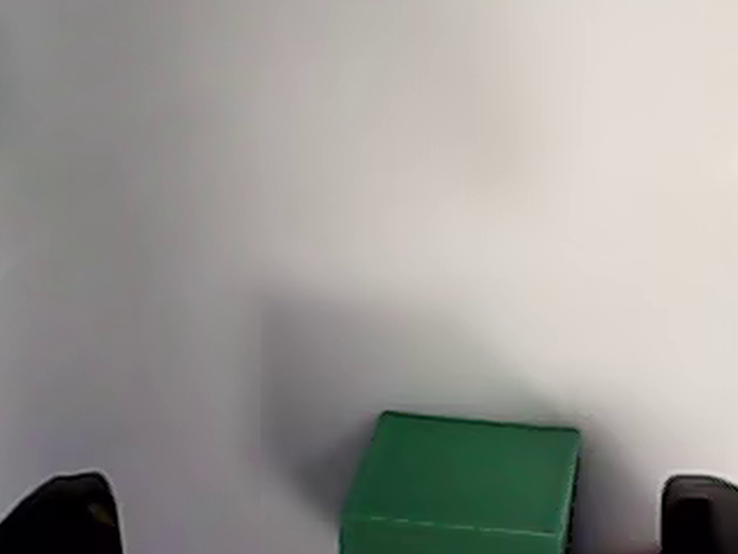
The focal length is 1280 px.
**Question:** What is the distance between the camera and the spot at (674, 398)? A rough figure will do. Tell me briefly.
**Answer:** 5 inches from the camera.

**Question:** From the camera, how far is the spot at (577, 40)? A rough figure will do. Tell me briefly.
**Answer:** 5 inches, roughly.

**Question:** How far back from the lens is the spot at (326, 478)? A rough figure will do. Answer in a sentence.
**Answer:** I'd say 6 inches.

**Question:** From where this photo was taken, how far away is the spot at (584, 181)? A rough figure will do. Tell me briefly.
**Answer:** Approximately 5 inches.

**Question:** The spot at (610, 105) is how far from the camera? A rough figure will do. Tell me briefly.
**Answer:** Roughly 5 inches.

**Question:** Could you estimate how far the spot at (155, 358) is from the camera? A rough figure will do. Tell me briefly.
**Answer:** About 6 inches.

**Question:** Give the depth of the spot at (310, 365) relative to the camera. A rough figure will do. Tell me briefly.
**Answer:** Somewhere near 6 inches.

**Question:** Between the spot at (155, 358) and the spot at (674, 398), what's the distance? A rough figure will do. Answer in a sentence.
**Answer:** I get 2 inches.

